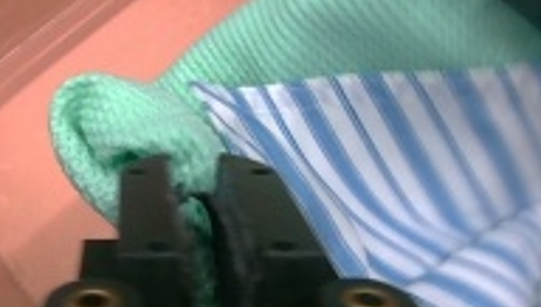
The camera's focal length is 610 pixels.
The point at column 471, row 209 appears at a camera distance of 13.6 centimeters.
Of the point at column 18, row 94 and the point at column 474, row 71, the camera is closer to the point at column 474, row 71.
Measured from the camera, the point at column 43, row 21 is 27.2 centimeters away.
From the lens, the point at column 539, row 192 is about 14.9 centimeters away.
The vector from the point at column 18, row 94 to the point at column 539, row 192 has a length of 20.4 centimeters.
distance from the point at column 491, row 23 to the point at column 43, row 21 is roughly 19.9 centimeters
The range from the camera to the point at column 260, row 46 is 14.2 centimeters.
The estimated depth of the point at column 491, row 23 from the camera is 14.4 centimeters.
